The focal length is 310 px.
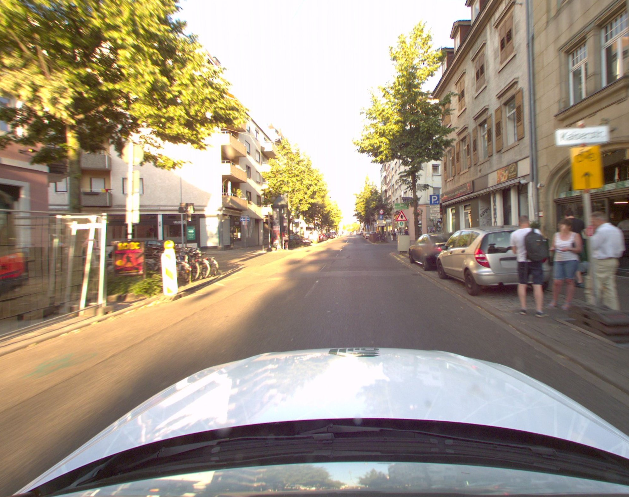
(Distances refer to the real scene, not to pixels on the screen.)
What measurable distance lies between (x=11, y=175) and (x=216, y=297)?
10.1 meters

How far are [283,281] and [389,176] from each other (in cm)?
5318

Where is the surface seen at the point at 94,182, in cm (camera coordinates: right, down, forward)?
(-1797, -547, 2754)

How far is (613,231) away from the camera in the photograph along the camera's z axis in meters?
4.37

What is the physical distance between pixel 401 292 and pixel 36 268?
317 inches

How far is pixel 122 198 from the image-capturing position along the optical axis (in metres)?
27.6

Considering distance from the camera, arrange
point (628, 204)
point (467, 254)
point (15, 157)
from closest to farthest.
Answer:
1. point (467, 254)
2. point (628, 204)
3. point (15, 157)

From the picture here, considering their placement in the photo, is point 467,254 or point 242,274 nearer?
point 467,254

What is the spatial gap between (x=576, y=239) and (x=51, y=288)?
11873 mm

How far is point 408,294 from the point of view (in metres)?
7.48

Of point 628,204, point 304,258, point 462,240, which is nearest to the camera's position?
point 462,240

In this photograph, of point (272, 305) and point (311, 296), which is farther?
point (311, 296)

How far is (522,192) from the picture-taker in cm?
1245

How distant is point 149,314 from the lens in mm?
6818

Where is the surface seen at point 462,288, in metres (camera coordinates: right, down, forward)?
(3.90, 1.03, 7.75)

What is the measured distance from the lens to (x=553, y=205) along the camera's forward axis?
33.7 feet

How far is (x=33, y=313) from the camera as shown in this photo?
6.67 m

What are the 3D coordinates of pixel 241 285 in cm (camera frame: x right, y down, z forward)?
(-226, 114, 1025)

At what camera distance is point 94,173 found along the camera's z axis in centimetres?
2745

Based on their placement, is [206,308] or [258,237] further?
[258,237]

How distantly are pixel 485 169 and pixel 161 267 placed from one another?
50.5ft

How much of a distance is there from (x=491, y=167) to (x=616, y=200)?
5.52 meters

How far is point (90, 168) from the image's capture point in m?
26.5
